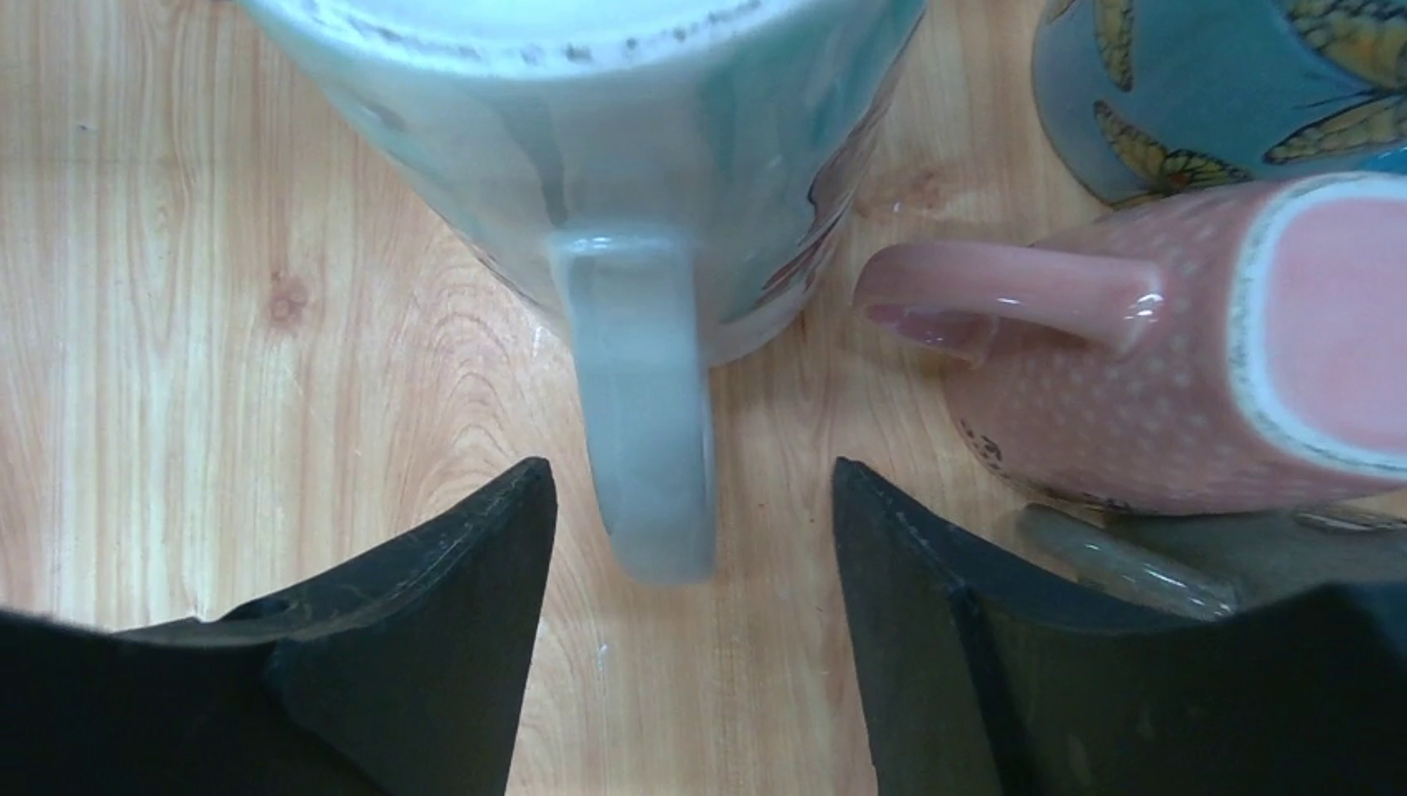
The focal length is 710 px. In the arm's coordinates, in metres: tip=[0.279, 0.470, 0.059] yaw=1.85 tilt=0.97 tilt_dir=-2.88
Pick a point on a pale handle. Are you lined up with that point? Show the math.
Pale handle: at (623, 274)
Going straight down, the gripper lands at: (668, 480)
Gap right in the image ~ -0.004 m
Gap up in the image ~ 0.028 m
Image right, in the arm's axes = (cos(yaw), sin(yaw)) = (cos(1.85), sin(1.85)) = (-0.276, 0.961)
Image up, in the arm's axes = (-sin(yaw), cos(yaw)) = (-0.961, -0.276)
Move = gap right * image right + gap up * image up = -0.004 * (-0.276, 0.961) + 0.028 * (-0.961, -0.276) = (-0.026, -0.012) m
Target = tip + move = (0.279, 0.470) + (-0.026, -0.012) = (0.253, 0.458) m
Length of the move = sqrt((-0.026)**2 + (-0.012)**2) = 0.029 m
Lined up (within 0.02 m)? 0.029 >= 0.02, so no
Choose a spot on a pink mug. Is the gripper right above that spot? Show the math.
Pink mug: at (1180, 339)
Going straight down, the gripper lands at: (668, 480)
Gap right in the image ~ 0.078 m
Gap up in the image ~ 0.022 m
Image right, in the arm's axes = (cos(yaw), sin(yaw)) = (cos(1.85), sin(1.85)) = (-0.276, 0.961)
Image up, in the arm's axes = (-sin(yaw), cos(yaw)) = (-0.961, -0.276)
Move = gap right * image right + gap up * image up = 0.078 * (-0.276, 0.961) + 0.022 * (-0.961, -0.276) = (-0.043, 0.069) m
Target = tip + move = (0.279, 0.470) + (-0.043, 0.069) = (0.236, 0.539) m
Length of the move = sqrt((-0.043)**2 + 0.069**2) = 0.081 m
Lined up (within 0.02 m)? 0.081 >= 0.02, so no
